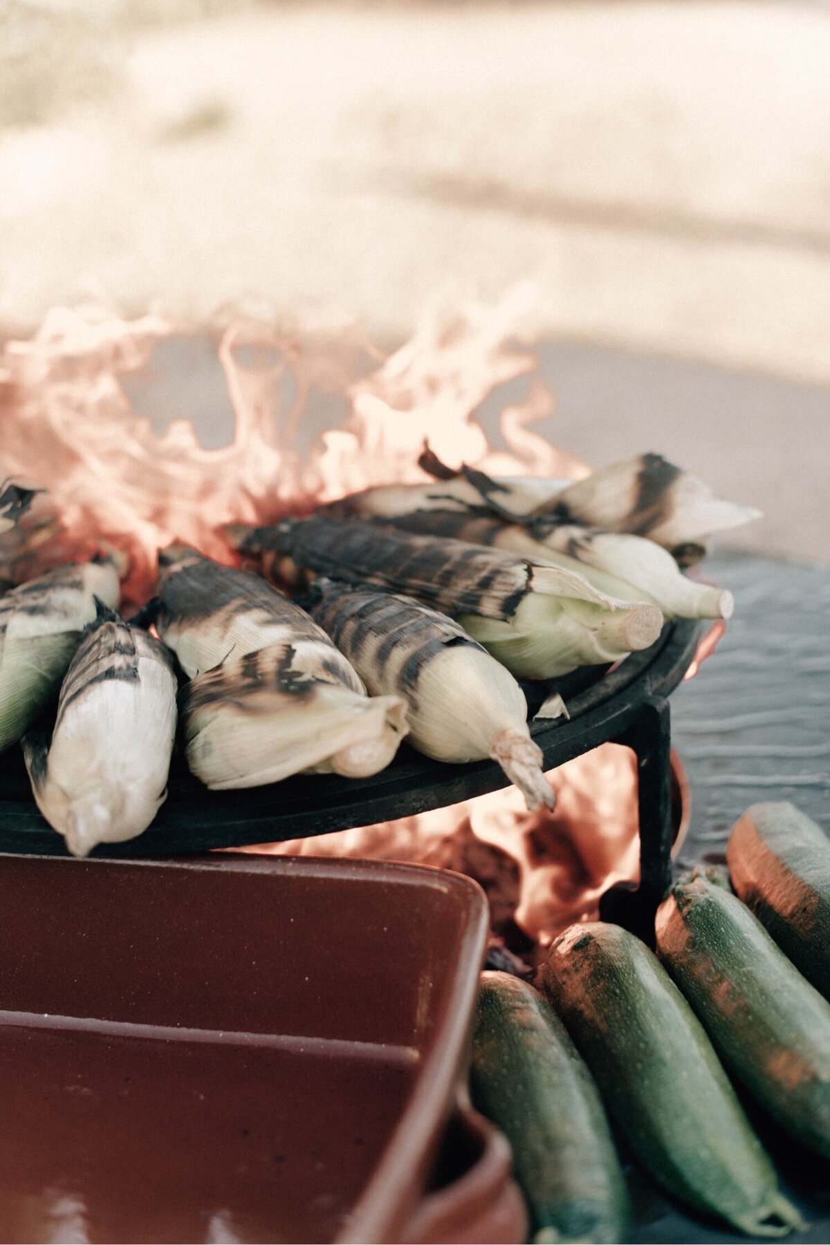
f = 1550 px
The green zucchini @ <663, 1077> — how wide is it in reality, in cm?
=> 4.8 cm
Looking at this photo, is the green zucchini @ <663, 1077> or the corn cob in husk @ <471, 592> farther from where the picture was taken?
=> the corn cob in husk
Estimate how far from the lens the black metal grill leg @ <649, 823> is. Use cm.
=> 73.1 cm
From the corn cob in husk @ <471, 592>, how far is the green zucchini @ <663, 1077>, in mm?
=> 231 mm
